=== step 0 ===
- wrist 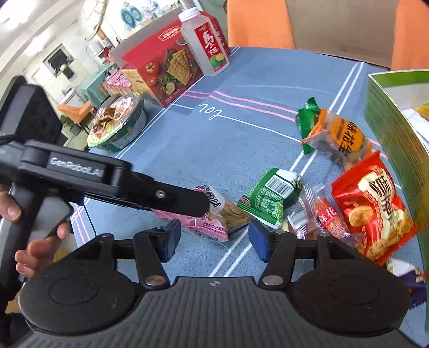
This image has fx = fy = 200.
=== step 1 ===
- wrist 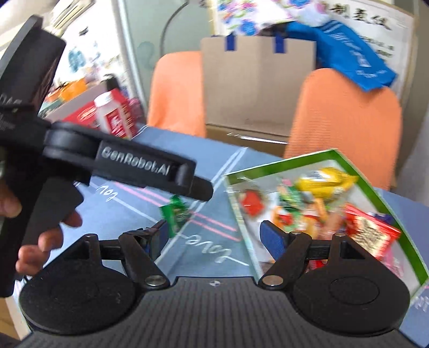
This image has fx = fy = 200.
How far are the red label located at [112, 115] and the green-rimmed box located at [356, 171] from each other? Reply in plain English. Taking depth into account, the red label located at [112, 115] and the green-rimmed box located at [356, 171] are 495 millimeters apart.
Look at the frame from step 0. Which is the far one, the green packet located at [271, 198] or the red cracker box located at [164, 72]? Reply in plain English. Checking the green packet located at [271, 198] against the red cracker box located at [164, 72], the farther from the camera turns out to be the red cracker box.
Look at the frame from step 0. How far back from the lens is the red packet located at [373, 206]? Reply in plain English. The z-distance from the camera to the red packet located at [373, 206] is 119 millimeters.
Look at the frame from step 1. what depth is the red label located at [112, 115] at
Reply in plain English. The depth of the red label located at [112, 115] is 393 millimeters.
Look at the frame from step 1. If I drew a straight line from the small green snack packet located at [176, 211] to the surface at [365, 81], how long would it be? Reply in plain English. The small green snack packet located at [176, 211] and the surface at [365, 81] are 567 millimeters apart.
